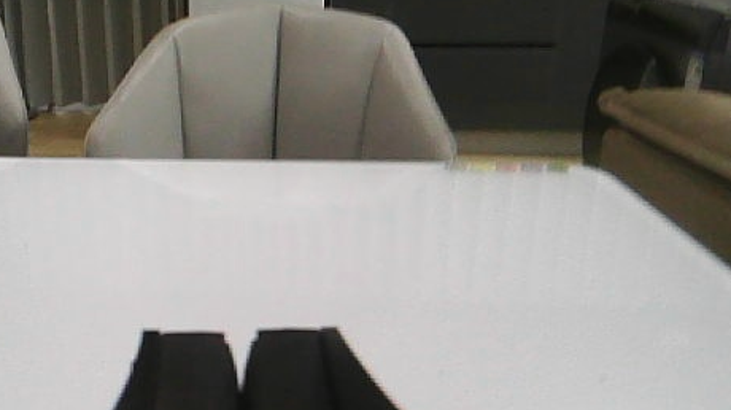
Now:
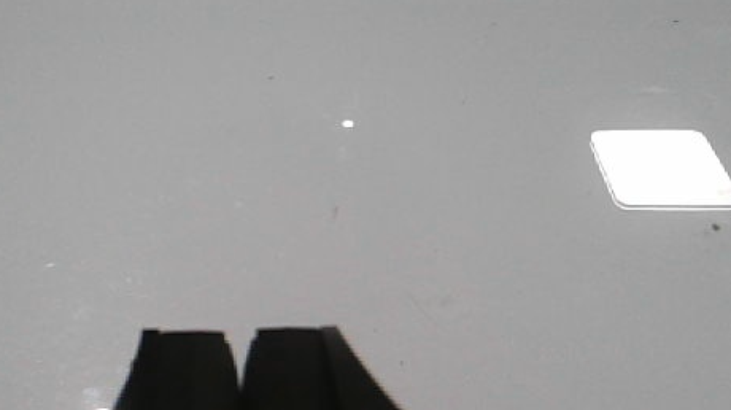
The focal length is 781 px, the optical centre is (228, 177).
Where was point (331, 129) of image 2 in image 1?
out of view
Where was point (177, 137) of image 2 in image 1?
out of view
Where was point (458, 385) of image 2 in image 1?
out of view
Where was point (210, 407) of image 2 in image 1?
on the gripper
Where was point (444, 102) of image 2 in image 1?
out of view
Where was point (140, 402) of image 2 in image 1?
on the gripper
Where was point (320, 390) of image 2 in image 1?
on the gripper
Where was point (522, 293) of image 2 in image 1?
out of view
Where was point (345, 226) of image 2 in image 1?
out of view
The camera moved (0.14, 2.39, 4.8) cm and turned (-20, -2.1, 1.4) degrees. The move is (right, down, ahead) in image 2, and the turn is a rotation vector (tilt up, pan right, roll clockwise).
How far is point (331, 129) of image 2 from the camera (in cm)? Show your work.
Match in image 1: out of view, so can't triangulate
Estimated depth ≈ 38.6 cm
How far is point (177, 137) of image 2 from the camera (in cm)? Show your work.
Match in image 1: out of view, so can't triangulate
Estimated depth ≈ 39.0 cm
